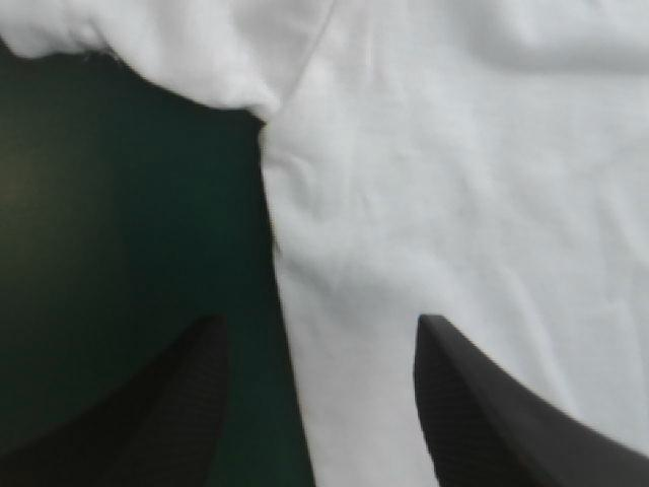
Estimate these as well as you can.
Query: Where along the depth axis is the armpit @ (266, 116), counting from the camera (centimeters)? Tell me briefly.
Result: The distance between the lens and the armpit @ (266, 116) is 12.9 cm.
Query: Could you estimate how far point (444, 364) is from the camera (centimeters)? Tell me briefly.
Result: The distance from the camera to point (444, 364) is 9.7 cm.
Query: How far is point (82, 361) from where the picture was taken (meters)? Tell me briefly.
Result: Point (82, 361) has a depth from the camera of 0.143 m.
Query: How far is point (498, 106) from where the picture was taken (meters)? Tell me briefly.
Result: In this image, the depth of point (498, 106) is roughly 0.142 m.
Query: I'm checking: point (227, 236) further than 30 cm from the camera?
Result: no
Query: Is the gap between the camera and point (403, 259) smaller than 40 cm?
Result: yes
